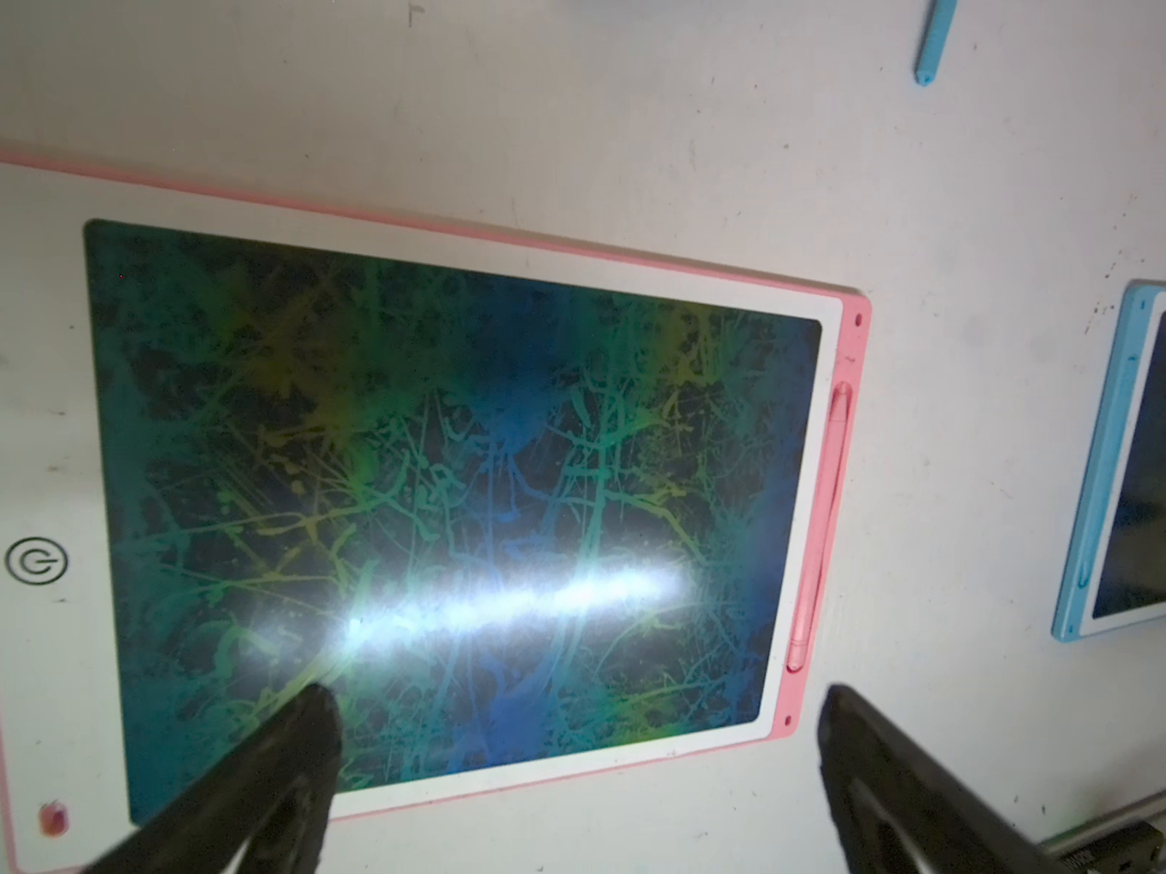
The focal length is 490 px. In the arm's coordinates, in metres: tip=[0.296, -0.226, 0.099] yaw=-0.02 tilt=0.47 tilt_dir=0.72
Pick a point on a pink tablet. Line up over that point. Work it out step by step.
Pink tablet: pixel (441, 492)
Going straight down, the gripper lands at: (496, 549)
Gap right in the image ≈ -0.018 m
Gap up in the image ≈ 0.022 m
Image right, in the arm's axes = (cos(yaw), sin(yaw)) = (cos(-0.02), sin(-0.02)) = (1.000, -0.020)
Image up, in the arm's axes = (-sin(yaw), cos(yaw)) = (0.020, 1.000)
Move = gap right * image right + gap up * image up = -0.018 * (1.000, -0.020) + 0.022 * (0.020, 1.000) = (-0.018, 0.022) m
Target = tip + move = (0.296, -0.226) + (-0.018, 0.022) = (0.278, -0.204) m
Distance to move = sqrt((-0.018)^2 + 0.022^2) = 0.028 m
Lined up already (within 0.02 m)? 0.028 >= 0.02, so no
